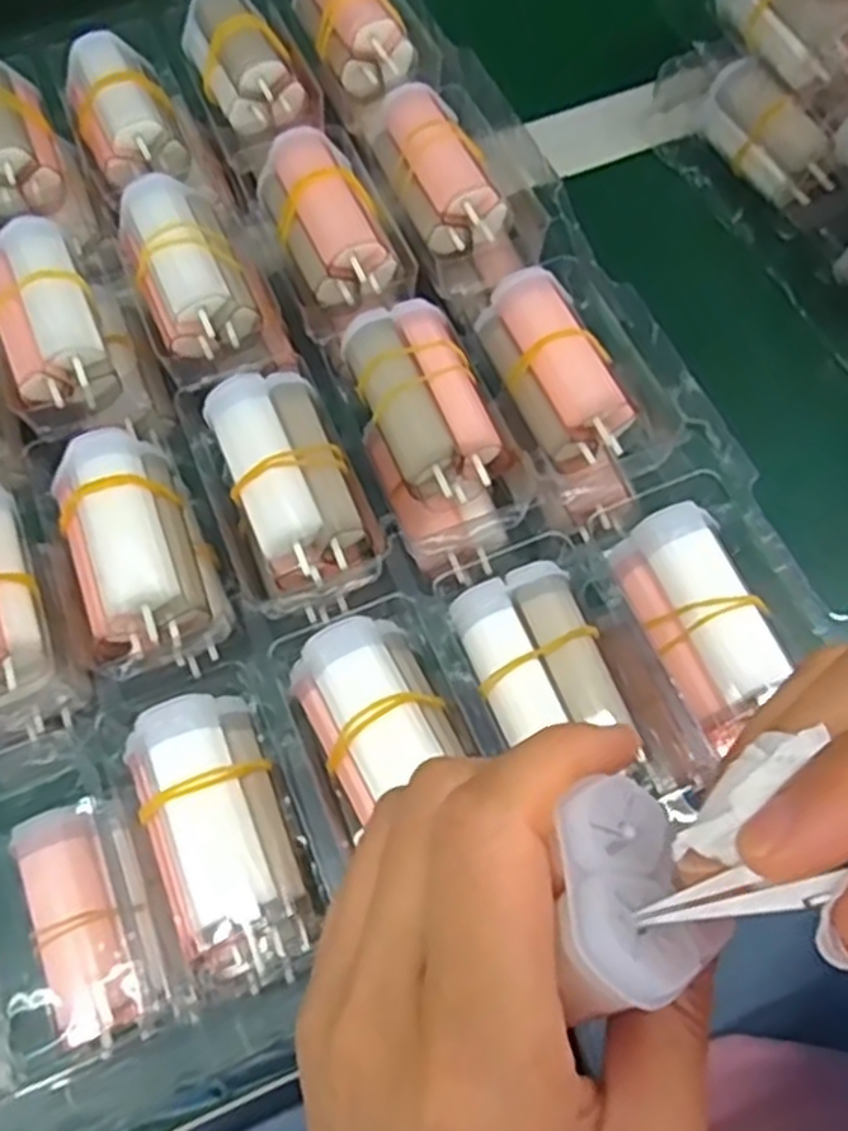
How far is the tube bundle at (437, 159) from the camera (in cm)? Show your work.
Edges: (393, 89), (476, 242)
Actual size ~ 6.6 cm
Size in pixels = sqrt((476 - 393)**2 + (242 - 89)**2) = 174 px
Focal length ~ 900 px
Distance = focal length * actual size / size in pixels = 900 * 6.6 / 174 = 34.1 cm
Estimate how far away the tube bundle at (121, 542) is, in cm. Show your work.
Edges: (97, 430), (164, 649)
Actual size ~ 7.2 cm
Size in pixels = sqrt((164 - 97)**2 + (649 - 430)**2) = 229 px
Distance = focal length * actual size / size in pixels = 900 * 7.2 / 229 = 28.3 cm
